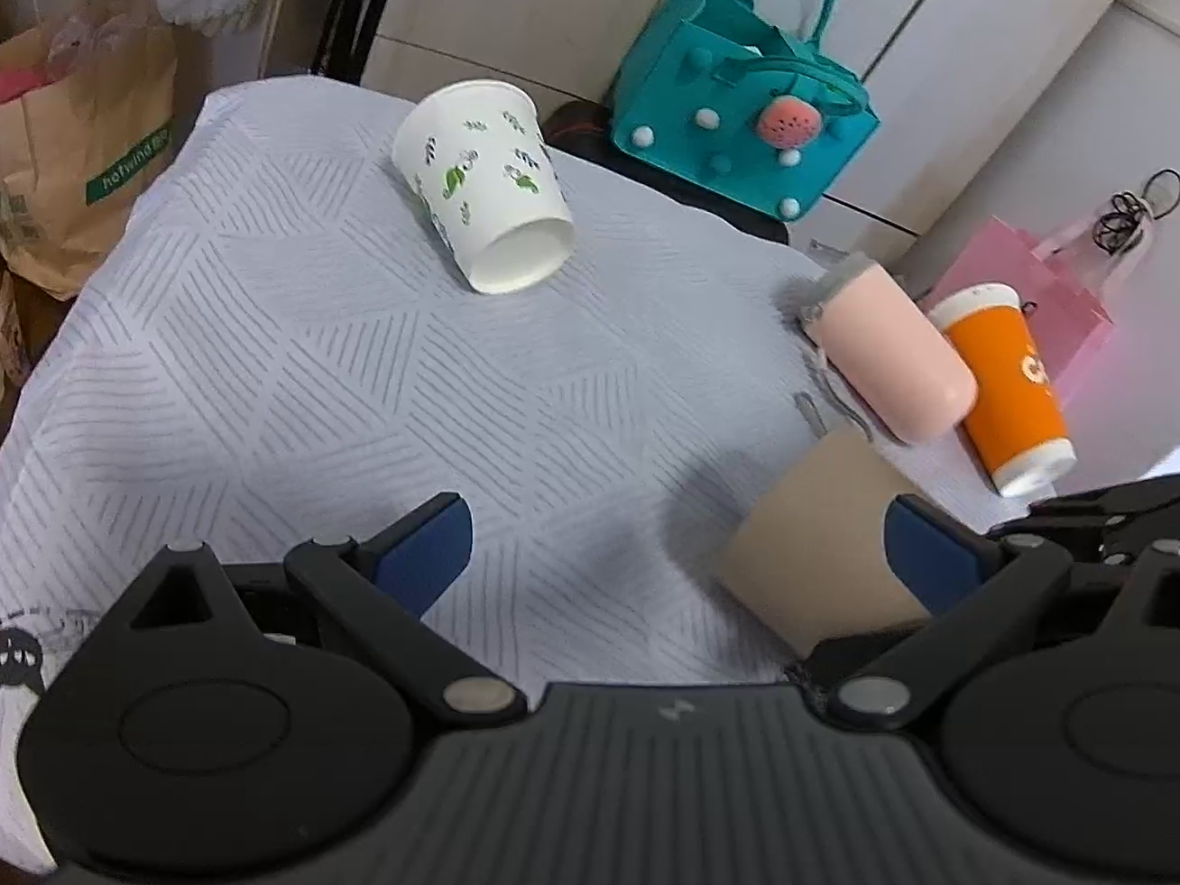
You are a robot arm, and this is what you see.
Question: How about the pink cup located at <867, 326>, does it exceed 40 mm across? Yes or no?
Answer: Yes.

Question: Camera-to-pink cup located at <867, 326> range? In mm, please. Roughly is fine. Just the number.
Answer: 374

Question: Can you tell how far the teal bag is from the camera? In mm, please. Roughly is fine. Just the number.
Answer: 729

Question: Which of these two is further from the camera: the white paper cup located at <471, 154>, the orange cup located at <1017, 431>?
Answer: orange cup

